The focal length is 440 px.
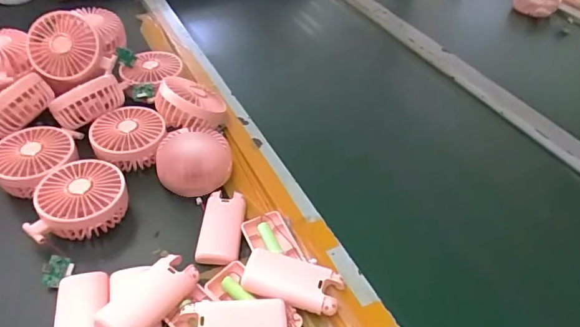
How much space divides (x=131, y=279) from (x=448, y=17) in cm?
98.6

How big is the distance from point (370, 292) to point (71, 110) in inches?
16.05

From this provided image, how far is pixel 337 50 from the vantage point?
1.012m

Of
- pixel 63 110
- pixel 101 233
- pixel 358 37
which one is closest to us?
pixel 101 233

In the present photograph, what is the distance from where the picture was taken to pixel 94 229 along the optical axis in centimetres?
46.5

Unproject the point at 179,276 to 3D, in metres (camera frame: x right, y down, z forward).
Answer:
(-0.105, 0.107, 0.418)

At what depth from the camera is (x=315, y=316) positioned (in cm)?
42.6

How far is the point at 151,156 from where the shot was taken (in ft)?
1.784

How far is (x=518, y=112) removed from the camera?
2.144 feet

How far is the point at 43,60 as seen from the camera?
56.3 cm

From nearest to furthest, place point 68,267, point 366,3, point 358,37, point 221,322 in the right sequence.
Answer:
point 221,322 < point 68,267 < point 366,3 < point 358,37

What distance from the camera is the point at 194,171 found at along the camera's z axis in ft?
1.643

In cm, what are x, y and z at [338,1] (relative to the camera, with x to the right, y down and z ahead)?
(10.3, -33.9, 92.6)

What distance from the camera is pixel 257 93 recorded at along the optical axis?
112.2 cm

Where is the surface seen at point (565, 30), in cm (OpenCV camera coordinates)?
(53.4, -25.8, 85.6)

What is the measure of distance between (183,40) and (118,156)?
0.332 m

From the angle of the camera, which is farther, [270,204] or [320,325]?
[270,204]

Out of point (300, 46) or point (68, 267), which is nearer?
point (68, 267)

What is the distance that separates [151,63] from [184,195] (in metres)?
0.232

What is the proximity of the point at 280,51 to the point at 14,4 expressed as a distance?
0.541 meters

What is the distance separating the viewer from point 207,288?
42.7 centimetres

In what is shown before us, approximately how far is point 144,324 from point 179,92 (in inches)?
11.25

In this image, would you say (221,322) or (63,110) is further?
(63,110)
